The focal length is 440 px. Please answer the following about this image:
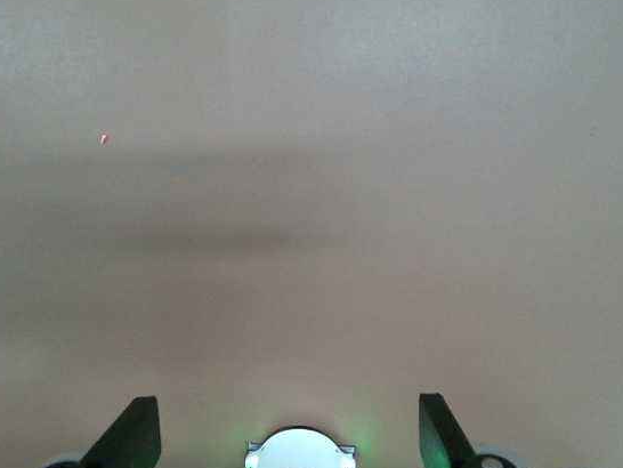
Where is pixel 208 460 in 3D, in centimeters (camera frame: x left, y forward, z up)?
(18.1, 76.8, -39.8)

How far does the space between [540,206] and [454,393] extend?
321 millimetres

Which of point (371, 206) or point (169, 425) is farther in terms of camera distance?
point (169, 425)

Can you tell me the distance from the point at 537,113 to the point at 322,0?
0.304 metres

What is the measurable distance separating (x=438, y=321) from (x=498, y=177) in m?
0.227

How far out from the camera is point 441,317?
0.656 meters

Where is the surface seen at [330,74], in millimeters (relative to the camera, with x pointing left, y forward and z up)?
(-24, 556, 200)

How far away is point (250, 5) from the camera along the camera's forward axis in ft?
1.757

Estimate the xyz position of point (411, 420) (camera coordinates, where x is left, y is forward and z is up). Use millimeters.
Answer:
(-165, 718, -308)

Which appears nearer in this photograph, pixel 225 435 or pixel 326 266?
pixel 326 266

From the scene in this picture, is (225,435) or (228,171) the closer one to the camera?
(228,171)

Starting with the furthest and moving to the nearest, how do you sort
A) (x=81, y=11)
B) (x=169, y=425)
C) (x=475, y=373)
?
(x=169, y=425) → (x=475, y=373) → (x=81, y=11)

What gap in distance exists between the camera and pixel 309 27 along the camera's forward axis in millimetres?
540

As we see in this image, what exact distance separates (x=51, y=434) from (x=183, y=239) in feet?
1.491

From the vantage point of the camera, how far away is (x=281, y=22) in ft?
1.770

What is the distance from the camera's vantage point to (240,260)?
64.3 cm

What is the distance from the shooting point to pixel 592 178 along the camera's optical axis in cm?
57.9

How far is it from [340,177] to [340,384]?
1.095 ft

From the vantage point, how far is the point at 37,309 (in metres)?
0.686

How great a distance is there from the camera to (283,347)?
68.6cm

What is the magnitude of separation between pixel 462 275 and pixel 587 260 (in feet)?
0.575

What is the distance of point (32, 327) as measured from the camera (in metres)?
0.698

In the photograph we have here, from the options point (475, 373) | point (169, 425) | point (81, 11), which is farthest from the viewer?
point (169, 425)
